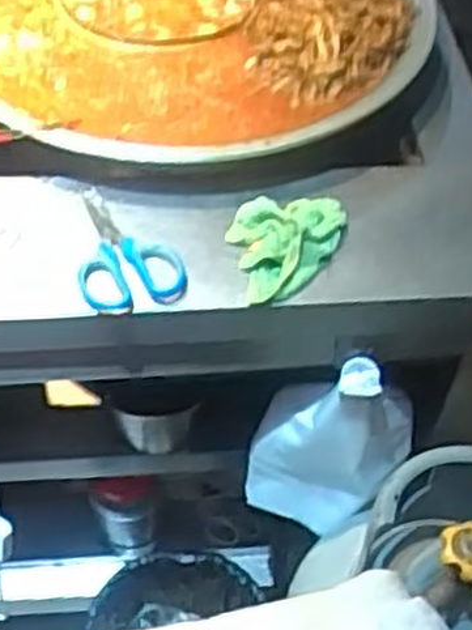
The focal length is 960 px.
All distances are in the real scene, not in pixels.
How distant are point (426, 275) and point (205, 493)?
0.647 meters

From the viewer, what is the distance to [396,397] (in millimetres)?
1073

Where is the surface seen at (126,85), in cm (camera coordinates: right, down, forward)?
(-12.1, -25.0, 108.3)

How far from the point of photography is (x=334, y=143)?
1.027 m

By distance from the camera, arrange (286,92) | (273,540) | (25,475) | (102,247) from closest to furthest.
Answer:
(102,247), (286,92), (25,475), (273,540)

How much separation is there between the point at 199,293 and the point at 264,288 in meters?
0.063

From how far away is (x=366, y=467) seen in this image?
3.493ft

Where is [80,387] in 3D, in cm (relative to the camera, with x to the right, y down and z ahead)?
(-19.8, 9.2, 121.4)

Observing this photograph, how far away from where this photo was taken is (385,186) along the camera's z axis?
1.052 meters

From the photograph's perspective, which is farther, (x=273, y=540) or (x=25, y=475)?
(x=273, y=540)

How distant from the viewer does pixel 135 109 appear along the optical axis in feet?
3.461

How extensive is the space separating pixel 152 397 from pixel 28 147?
12.11 inches

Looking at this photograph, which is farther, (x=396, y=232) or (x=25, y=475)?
(x=25, y=475)

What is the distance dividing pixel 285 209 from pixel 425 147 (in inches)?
9.43

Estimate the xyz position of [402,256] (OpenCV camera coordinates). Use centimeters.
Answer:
(16.4, -5.6, 97.6)

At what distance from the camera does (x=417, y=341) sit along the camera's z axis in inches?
38.74

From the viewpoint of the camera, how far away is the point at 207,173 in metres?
1.000

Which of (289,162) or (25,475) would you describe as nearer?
(289,162)

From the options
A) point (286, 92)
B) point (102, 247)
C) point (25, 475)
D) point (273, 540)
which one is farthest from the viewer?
point (273, 540)

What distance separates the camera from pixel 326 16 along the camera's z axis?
1.123m

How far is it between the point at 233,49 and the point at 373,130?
7.97 inches

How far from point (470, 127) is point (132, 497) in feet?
2.072

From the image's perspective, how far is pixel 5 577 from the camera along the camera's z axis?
4.366ft
